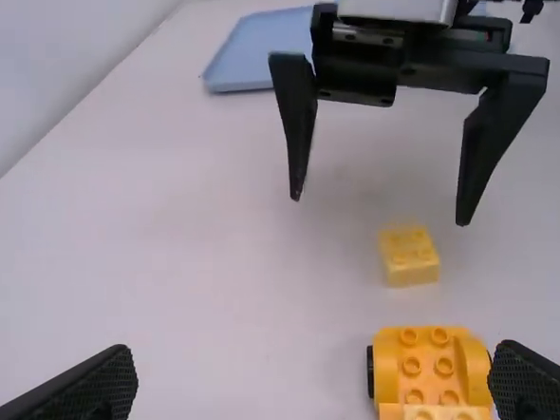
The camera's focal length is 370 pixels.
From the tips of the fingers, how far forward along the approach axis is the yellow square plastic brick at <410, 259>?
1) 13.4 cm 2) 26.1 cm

1

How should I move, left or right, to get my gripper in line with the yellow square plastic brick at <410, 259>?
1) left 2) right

2

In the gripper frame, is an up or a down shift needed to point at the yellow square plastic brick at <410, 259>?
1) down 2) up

1

